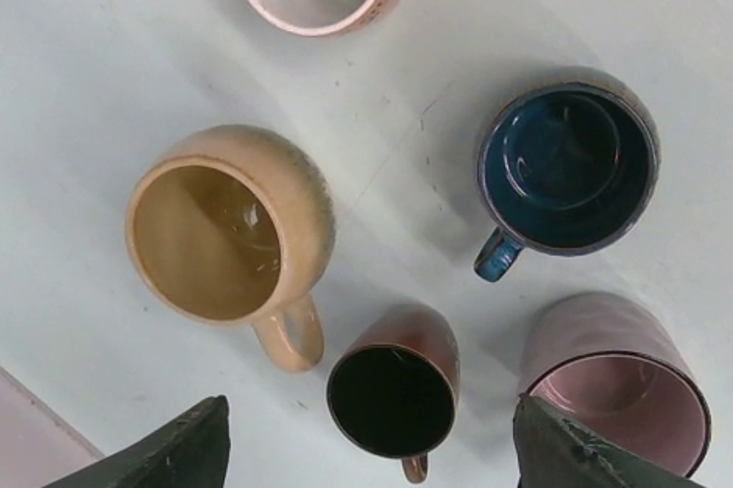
1. depth from camera for the blue mug at pixel column 570, row 152
Tell me briefly.
12 in.
2. Looking at the image, is the blue mug at pixel column 570, row 152 situated on the gripper's left or right? Tell me briefly.
Right, as far as I can tell.
3. If the hand keeps moving straight where it points, how far until the fingertips are level with the pink mug at pixel column 643, row 385? Tell me briefly.
Looks like 5 in.
4. Would you say the pink mug at pixel column 643, row 385 is left or right of the gripper? Tell me briefly.
My answer: right.
